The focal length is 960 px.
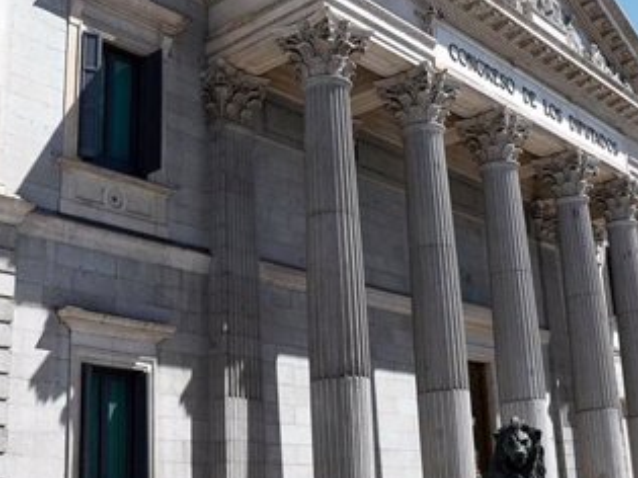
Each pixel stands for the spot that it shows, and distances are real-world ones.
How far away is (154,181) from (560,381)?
15319mm

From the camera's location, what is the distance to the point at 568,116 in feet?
83.8

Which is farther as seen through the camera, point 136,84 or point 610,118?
point 610,118

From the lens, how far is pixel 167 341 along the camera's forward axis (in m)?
18.0

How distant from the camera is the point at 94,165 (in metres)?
17.5

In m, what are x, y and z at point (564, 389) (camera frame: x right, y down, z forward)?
(7.38, 4.53, 28.67)

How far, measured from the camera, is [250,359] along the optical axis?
61.4 feet

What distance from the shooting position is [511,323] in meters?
20.6

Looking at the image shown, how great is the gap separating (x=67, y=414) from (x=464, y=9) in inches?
488

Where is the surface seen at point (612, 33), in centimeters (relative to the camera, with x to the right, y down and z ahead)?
(886, -620, 2853)

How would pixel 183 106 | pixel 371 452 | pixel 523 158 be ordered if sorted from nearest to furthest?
pixel 371 452, pixel 183 106, pixel 523 158

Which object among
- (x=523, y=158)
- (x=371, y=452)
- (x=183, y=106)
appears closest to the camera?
(x=371, y=452)

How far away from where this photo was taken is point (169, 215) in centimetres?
1877

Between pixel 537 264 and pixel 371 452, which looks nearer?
pixel 371 452

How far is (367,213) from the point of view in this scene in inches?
941

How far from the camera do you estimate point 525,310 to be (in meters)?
20.7

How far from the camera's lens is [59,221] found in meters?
16.6

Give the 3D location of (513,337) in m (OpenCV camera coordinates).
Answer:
(4.17, 2.10, 20.43)

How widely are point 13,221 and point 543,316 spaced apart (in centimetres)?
1784

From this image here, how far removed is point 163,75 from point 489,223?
26.0 ft

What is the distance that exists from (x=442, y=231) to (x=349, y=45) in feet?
13.4

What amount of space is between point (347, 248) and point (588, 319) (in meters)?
9.36

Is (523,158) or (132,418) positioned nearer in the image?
(132,418)
